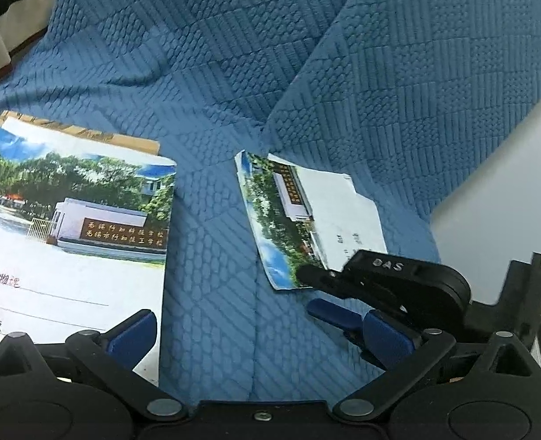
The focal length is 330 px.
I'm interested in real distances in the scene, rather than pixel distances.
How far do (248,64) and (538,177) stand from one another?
1.765ft

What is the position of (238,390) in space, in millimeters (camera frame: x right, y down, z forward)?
(-25, 136, 238)

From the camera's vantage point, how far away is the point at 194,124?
396 mm

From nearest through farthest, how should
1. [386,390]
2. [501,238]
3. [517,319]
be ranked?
[386,390] → [517,319] → [501,238]

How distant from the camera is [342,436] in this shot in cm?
5.0

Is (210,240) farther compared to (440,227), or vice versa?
(440,227)

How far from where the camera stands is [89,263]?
0.192 m

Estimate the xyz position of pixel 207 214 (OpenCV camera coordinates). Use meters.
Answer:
(-0.064, -0.006, 0.327)

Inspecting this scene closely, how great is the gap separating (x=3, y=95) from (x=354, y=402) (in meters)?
0.406

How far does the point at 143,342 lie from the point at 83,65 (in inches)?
15.77

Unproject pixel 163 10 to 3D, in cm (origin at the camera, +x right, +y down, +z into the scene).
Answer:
(-13.7, -27.5, 35.0)

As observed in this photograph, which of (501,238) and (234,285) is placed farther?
(501,238)

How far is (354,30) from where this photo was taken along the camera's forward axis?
12.87 inches

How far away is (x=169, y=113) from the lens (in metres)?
0.380

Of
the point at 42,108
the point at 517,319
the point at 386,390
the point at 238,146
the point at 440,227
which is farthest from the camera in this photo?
the point at 440,227

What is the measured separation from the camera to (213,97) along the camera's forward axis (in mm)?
431

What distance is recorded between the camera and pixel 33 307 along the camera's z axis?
157 millimetres

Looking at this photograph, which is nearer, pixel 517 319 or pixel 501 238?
pixel 517 319

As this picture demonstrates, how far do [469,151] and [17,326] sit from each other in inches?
24.02

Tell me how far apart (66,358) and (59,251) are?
5.45 inches

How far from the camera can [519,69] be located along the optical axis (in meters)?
0.355

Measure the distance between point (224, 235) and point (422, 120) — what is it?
0.337 metres

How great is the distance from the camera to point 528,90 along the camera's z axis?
0.376m
